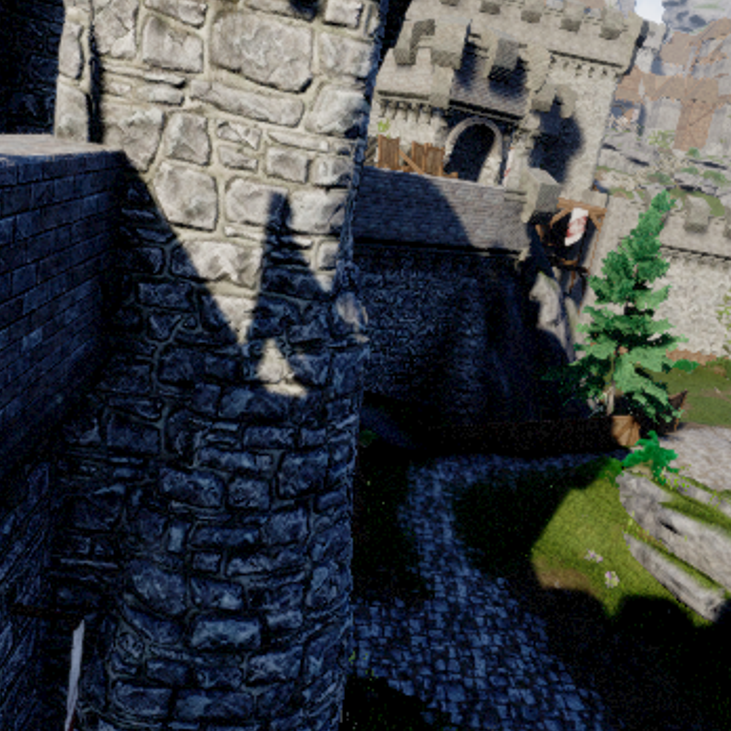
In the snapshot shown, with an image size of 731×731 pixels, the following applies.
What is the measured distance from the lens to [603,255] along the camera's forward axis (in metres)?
45.4

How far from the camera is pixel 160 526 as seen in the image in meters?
9.44

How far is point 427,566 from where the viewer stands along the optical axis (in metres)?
20.1

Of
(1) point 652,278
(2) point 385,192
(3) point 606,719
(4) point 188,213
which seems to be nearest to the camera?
(4) point 188,213

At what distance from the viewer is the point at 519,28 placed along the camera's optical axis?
45.8 metres

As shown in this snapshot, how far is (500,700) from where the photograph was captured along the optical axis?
15822 mm

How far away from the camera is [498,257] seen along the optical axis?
28713 mm

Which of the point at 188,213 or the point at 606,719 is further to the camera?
the point at 606,719

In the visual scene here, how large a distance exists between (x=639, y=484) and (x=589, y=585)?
392 centimetres

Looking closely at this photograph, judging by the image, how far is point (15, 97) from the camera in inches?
592

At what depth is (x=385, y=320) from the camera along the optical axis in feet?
89.8

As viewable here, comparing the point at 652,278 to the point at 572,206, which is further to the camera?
the point at 572,206

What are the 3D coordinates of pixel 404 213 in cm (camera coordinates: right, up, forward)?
(152, 594, 2523)

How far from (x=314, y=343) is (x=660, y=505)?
16518 mm

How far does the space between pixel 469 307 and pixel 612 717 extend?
16.8 m

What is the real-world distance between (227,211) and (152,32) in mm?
2186

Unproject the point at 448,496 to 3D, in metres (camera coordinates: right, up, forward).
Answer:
(2.96, -4.45, 23.99)

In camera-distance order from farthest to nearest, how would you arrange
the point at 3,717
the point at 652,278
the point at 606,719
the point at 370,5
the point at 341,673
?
1. the point at 652,278
2. the point at 606,719
3. the point at 341,673
4. the point at 3,717
5. the point at 370,5

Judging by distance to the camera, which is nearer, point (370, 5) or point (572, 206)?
point (370, 5)

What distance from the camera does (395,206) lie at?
81.8ft

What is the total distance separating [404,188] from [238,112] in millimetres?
17646

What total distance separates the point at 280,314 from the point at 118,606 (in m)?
4.76

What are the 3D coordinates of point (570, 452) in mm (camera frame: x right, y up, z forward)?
(8485, -3445, 27782)
